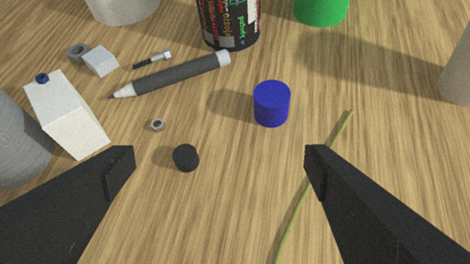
1. Which way should the end effector shift to line up with the nut seen at (x=42, y=78), left or right?
left
2. Which way should the end effector shift to line up with the bolt seen at (x=154, y=59), left or right?
left
3. Which way should the end effector shift to line up with the box seen at (x=66, y=116), left or right?
left
4. Which way should the end effector shift to line up with the cylinder seen at (x=271, y=103), left or right?
right
5. Which way should the end effector shift to line up with the nut seen at (x=156, y=122), left or right?
left
